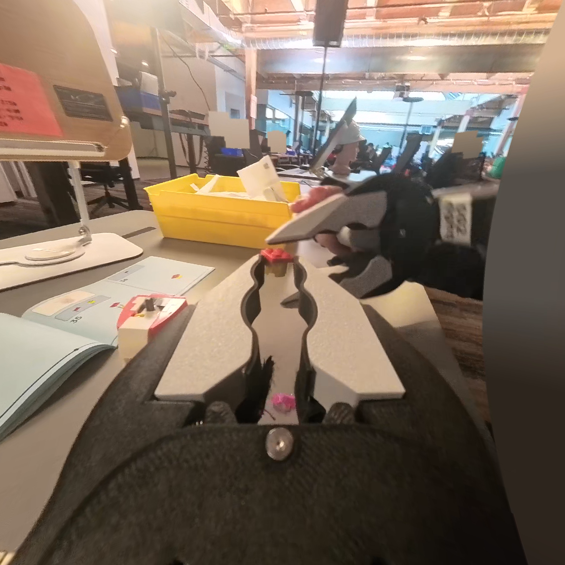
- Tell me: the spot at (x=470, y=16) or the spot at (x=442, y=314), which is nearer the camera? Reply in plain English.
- The spot at (x=442, y=314), I think.
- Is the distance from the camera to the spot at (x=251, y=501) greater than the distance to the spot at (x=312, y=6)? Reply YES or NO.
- NO
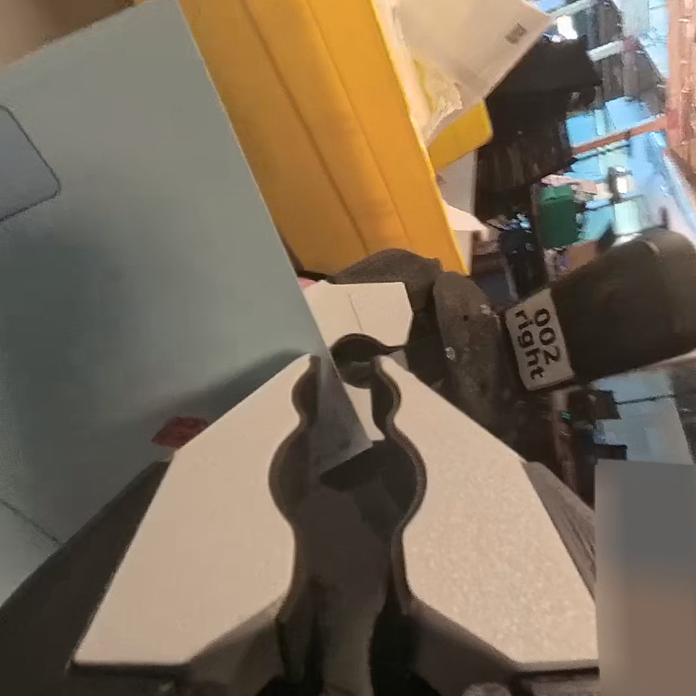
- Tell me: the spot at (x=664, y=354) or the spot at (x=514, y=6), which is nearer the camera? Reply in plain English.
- The spot at (x=664, y=354), I think.
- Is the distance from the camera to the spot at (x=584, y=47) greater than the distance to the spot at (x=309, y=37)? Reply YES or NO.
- YES
